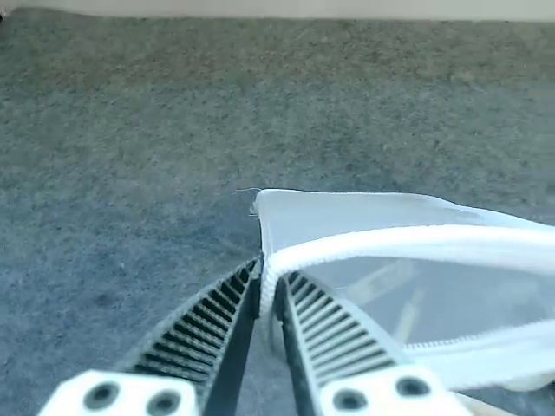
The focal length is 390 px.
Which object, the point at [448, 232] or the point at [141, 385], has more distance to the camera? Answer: The point at [448, 232].
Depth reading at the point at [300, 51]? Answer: The camera is 464 mm from the point at [300, 51].
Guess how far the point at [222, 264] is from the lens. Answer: Somewhere near 322 mm.
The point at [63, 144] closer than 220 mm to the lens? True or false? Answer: False.
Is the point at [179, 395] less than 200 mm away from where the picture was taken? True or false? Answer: True.
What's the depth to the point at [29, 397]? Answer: Maybe 276 mm.
